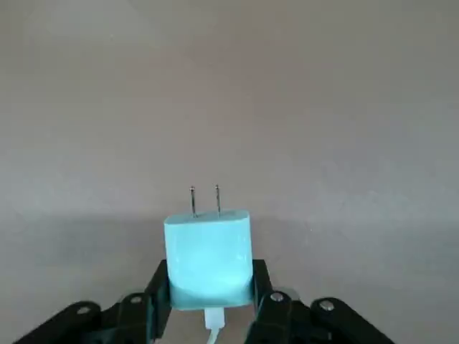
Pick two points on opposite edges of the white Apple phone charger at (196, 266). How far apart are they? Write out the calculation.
Real span ≈ 4.0 cm
Edge pixels: (167, 269), (252, 261)
Apparent span = √((252 - 167)² + (269 - 261)²) = 85 px
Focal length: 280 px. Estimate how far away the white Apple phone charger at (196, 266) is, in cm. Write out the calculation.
Depth = focal length · real span / apparent span = 280 · 4.0 / 85 = 13.2 cm
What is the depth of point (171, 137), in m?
0.211
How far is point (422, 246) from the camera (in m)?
0.190
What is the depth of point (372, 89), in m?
0.213
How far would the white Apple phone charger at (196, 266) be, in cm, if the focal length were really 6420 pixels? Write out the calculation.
Depth = focal length · real span / apparent span = 6420 · 4.0 / 85 = 302.1 cm
